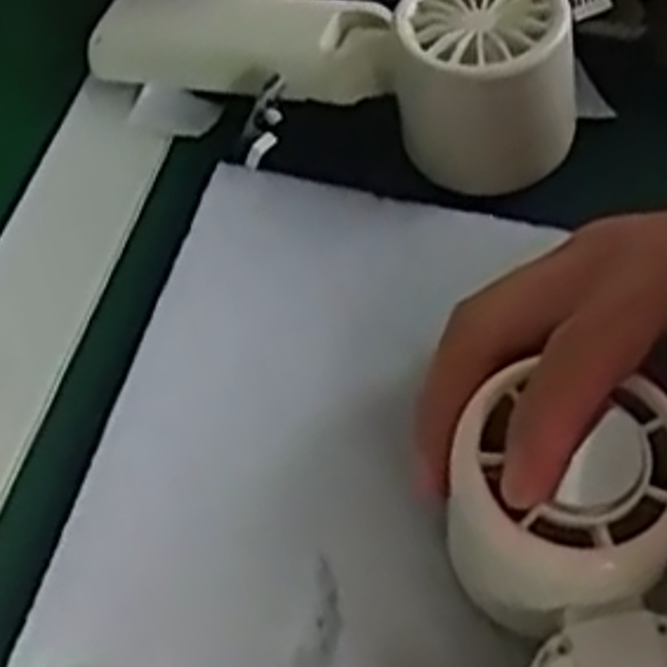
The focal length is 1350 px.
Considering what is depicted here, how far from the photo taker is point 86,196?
0.449 metres

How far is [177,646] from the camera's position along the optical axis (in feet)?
1.147

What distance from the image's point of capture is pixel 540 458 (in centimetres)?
31.1

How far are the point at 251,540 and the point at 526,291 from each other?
0.327 feet

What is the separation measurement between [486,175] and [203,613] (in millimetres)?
164

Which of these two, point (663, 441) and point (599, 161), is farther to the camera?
point (599, 161)

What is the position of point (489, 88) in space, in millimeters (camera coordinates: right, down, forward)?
(46, -73, 399)

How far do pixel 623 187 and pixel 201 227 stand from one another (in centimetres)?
13.7

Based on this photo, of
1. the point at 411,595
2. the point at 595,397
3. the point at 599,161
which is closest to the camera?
the point at 595,397

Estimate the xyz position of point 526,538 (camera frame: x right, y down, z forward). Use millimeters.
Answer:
(44, 46, 316)

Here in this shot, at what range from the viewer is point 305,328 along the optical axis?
1.332 feet

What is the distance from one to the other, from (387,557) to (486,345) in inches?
2.49

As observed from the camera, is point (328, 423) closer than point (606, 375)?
No

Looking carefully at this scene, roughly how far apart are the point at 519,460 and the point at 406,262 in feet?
0.377

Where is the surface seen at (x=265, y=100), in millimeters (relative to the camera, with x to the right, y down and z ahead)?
(-22, -74, 424)

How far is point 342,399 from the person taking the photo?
393 millimetres

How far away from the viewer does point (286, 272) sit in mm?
414

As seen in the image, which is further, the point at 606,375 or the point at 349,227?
the point at 349,227

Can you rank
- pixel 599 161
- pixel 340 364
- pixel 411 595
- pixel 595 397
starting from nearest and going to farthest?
pixel 595 397, pixel 411 595, pixel 340 364, pixel 599 161

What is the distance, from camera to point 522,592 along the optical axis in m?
0.329

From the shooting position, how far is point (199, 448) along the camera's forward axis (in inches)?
15.15

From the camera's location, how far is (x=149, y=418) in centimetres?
38.8

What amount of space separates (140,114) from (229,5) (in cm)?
4.9
